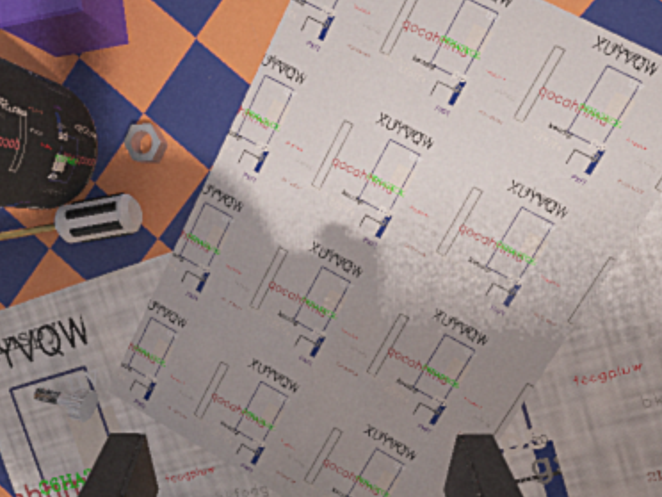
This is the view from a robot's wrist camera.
How far is it from the screwdriver at [80, 221] over to the nut at [136, 138]?
[1] 5.6 cm [2] 9.0 cm
1
In this picture, how far from the camera is the nut at [136, 138]?
[1] 28.4 cm [2] 47.1 cm
1
How far back from the lens is the bolt at [77, 405]?
[1] 17.9 cm [2] 11.5 cm [3] 28.0 cm
3
At what distance from the camera does the screwdriver at [80, 221] appear?
[1] 59.4 cm [2] 129.5 cm [3] 27.2 cm [4] 12.5 cm
3
Could you estimate how far the point at [121, 79] is from the camera?
[1] 4.8 cm [2] 8.7 cm [3] 29.0 cm [4] 15.9 cm
3
Would you say the point at [646, 32] sits under 40 cm away from the camera?
[1] Yes [2] No
1
Where along the depth axis is the point at [324, 339], counting from the camera?
[1] 13.8 cm [2] 56.6 cm [3] 27.9 cm [4] 6.8 cm
3
